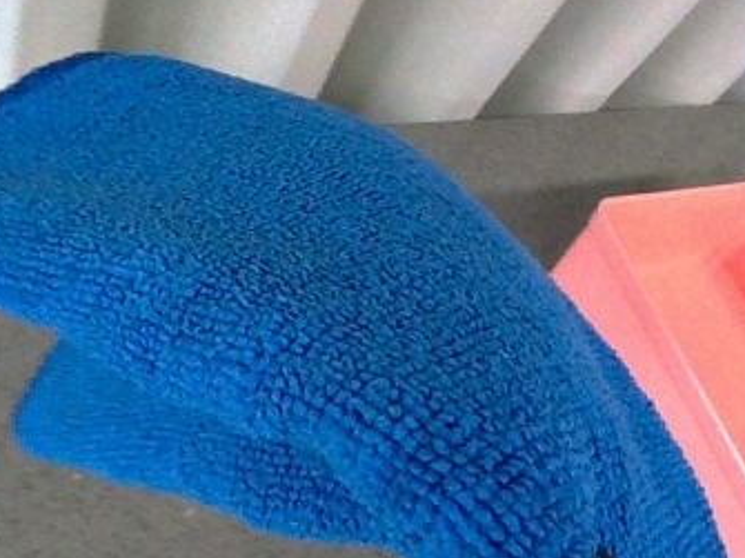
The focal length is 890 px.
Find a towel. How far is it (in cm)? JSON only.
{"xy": [314, 339], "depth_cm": 10.2}
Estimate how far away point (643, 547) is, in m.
0.115
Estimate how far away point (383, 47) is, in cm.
59.7
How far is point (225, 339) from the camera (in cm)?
10.5
